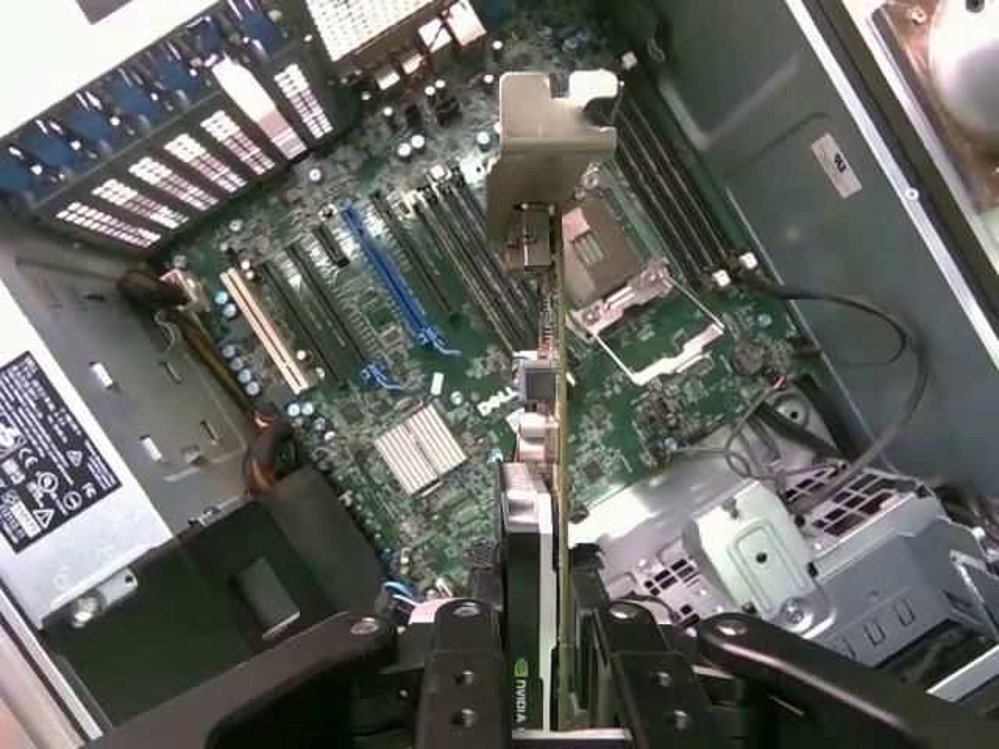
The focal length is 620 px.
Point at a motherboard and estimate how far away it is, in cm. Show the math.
Location: (366, 311)
Endpoints: (363, 103), (609, 496)
Size in pixels = sqrt((609 - 363)**2 + (496 - 103)**2) = 464 px
Real size ~ 29.2 cm
Depth = focal length * real size / size in pixels = 620 * 29.2 / 464 = 39.0 cm
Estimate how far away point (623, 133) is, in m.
0.385
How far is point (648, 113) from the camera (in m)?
0.386
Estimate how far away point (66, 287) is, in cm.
27.9
